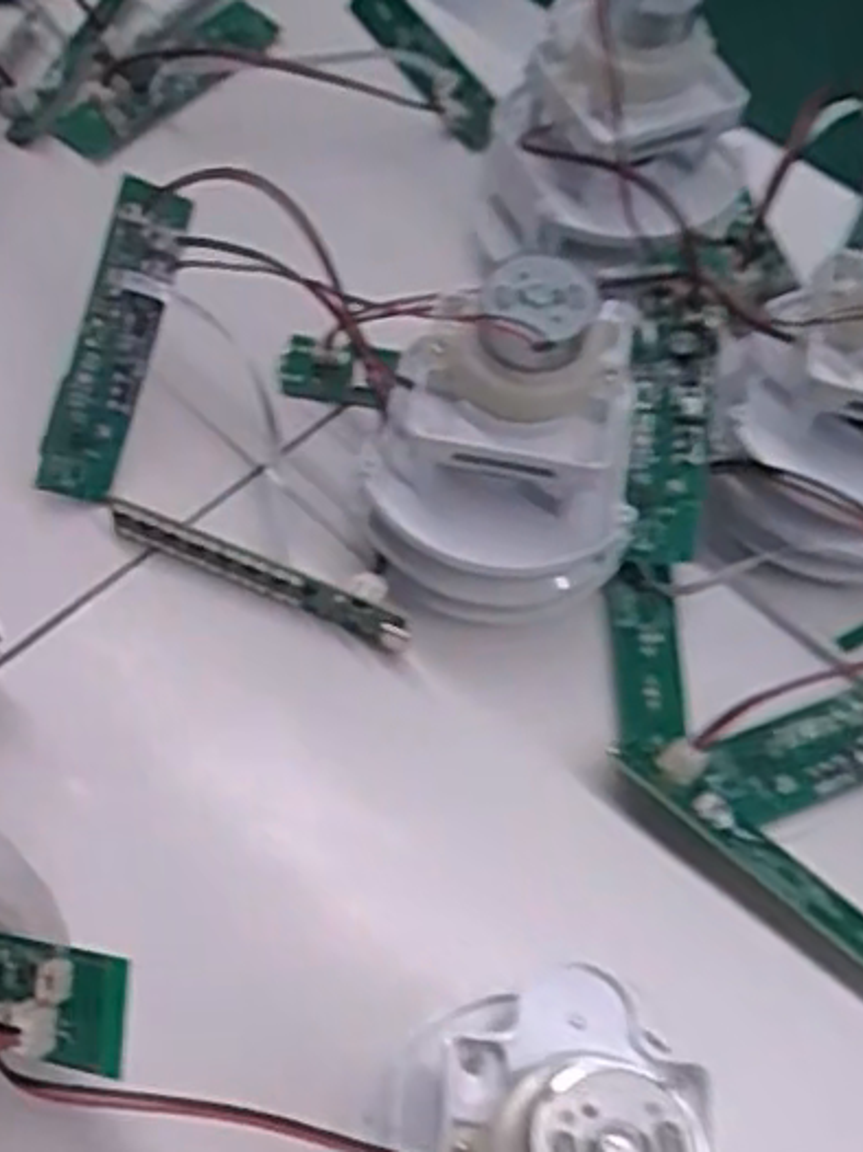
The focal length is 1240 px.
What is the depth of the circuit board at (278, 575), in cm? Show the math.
Edge pixels: (108, 508), (409, 638)
Actual size ≈ 8.3 cm
Size in pixels = √((409 - 108)² + (638 - 508)²) = 328 px
Depth = focal length · actual size / size in pixels = 1240 · 8.3 / 328 = 31.4 cm
